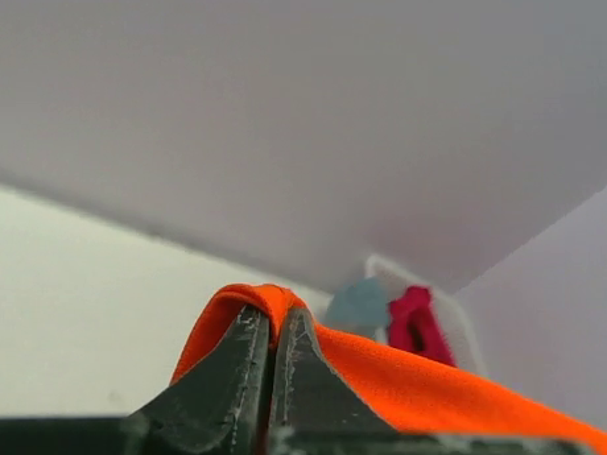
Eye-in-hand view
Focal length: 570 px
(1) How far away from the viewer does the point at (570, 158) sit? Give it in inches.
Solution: 35.4 inches from the camera.
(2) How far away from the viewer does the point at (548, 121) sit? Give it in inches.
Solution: 32.5 inches from the camera.
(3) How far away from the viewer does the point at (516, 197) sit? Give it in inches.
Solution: 37.3 inches from the camera.
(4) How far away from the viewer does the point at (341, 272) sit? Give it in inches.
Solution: 39.7 inches from the camera.
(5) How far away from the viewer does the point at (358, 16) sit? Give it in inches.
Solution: 25.1 inches from the camera.
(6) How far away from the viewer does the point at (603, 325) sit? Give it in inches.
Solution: 36.3 inches from the camera.
